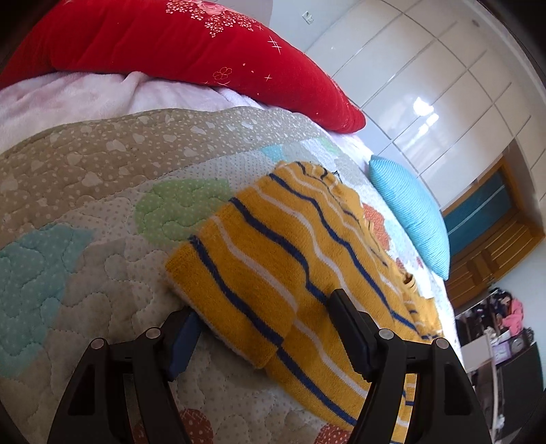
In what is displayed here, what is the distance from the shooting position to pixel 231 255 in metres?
0.109

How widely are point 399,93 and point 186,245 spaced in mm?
2210

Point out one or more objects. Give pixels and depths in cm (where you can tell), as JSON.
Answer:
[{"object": "striped sweater", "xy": [290, 260], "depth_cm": 11.5}, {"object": "red duvet", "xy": [191, 51]}, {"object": "blue pillow", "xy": [410, 212], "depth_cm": 48.2}]

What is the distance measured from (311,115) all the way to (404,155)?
1632mm

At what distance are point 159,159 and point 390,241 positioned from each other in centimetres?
43.2

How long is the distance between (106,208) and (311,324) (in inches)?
5.42

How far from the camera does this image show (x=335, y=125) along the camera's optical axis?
66.3 cm

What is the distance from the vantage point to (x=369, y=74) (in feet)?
4.566

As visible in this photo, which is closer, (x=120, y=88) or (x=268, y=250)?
(x=268, y=250)

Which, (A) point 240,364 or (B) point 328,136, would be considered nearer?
(A) point 240,364

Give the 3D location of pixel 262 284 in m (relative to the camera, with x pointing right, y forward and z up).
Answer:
(-0.003, 0.106, -0.025)

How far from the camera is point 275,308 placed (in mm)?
102

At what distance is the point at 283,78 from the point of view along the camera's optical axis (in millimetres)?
349

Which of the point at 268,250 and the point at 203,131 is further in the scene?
the point at 203,131

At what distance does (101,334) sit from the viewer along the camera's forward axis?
0.064 m

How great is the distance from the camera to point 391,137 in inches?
62.64

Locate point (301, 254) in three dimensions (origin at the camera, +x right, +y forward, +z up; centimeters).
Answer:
(1.8, 11.8, -1.1)

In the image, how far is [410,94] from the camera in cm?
129.0
